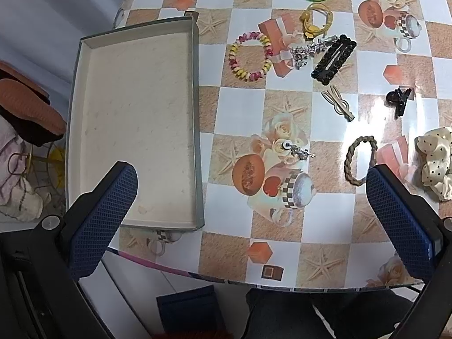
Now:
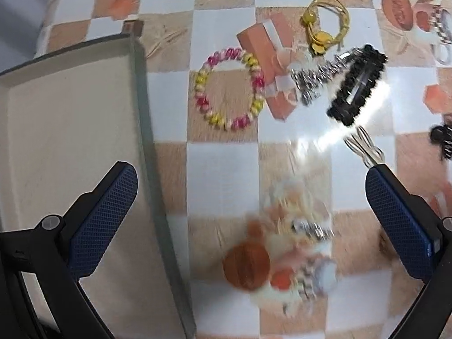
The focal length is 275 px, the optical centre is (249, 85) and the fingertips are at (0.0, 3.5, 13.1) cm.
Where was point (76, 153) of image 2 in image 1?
[142, 92]
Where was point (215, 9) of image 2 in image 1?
[246, 8]
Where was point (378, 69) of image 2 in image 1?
[348, 50]
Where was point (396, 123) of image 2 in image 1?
[360, 86]
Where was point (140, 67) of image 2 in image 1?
[196, 40]
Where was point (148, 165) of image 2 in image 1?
[194, 99]
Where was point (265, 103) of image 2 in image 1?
[272, 66]
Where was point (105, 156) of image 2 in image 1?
[164, 94]
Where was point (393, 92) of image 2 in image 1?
[360, 66]
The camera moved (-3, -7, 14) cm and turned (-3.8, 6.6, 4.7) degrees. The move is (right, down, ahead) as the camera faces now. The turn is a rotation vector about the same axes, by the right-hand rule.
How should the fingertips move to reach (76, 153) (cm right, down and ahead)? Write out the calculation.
In image 1: (142, 92)
Lens distortion: too large to triangulate
Estimated depth ≈ 22.9 cm
Right of the camera ≈ -17.3 cm
Down from the camera ≈ 6.7 cm
From the fingertips = (right, down, depth) − fingertips = (-17.3, 6.7, 22.9) − (0.0, 3.5, 13.1) = (-17.3, 3.2, 9.8) cm
Between the fingers? no
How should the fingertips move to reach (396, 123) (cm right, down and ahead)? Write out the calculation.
In image 1: (360, 86)
Lens distortion: too large to triangulate
Estimated depth ≈ 23.3 cm
Right of the camera ≈ 13.9 cm
Down from the camera ≈ 3.6 cm
From the fingertips = (right, down, depth) − fingertips = (13.9, 3.6, 23.3) − (0.0, 3.5, 13.1) = (13.9, 0.1, 10.2) cm
Between the fingers? no
